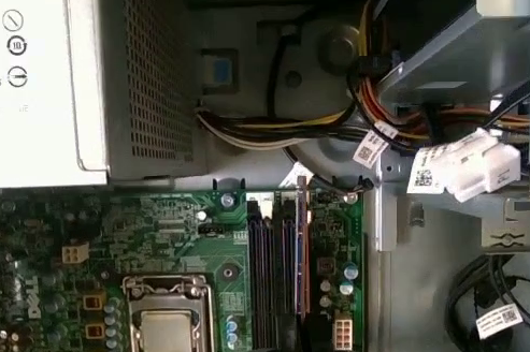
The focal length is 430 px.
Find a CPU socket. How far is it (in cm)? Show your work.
Pixel: (169, 306)
Endpoints: (130, 328), (212, 317)
Apparent size = sqrt((212 - 130)^2 + (328 - 317)^2) = 83 px
Real size ≈ 5.0 cm
Distance from the camera = focal length * real size / apparent size = 430 * 5.0 / 83 = 25.9 cm
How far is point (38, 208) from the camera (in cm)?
25.4
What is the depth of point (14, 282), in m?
0.26
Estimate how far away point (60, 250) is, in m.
0.26
